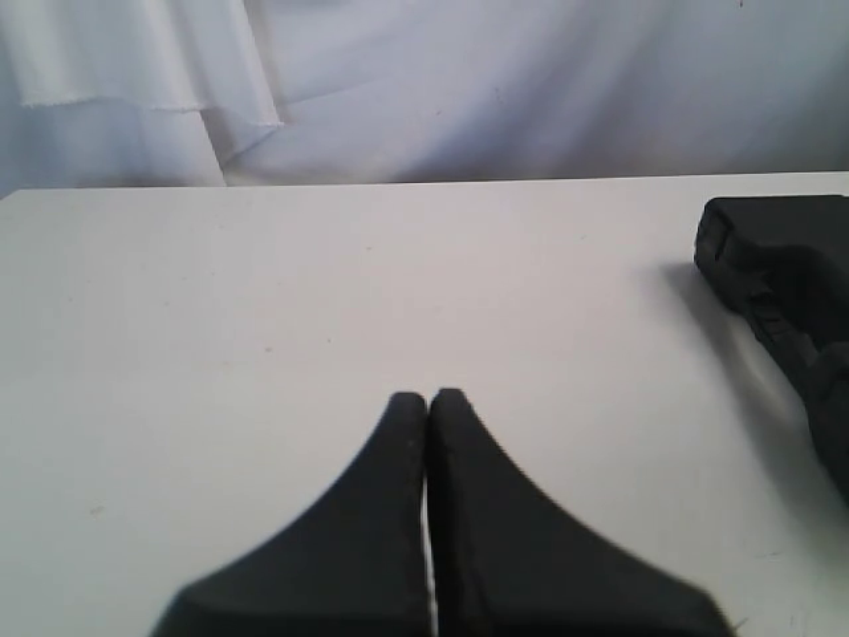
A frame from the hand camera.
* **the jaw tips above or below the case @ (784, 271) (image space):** below
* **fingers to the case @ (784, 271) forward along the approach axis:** 30.5 cm
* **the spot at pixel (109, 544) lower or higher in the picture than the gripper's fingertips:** lower
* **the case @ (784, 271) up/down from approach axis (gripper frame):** down: 6.8 cm
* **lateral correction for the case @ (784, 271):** right
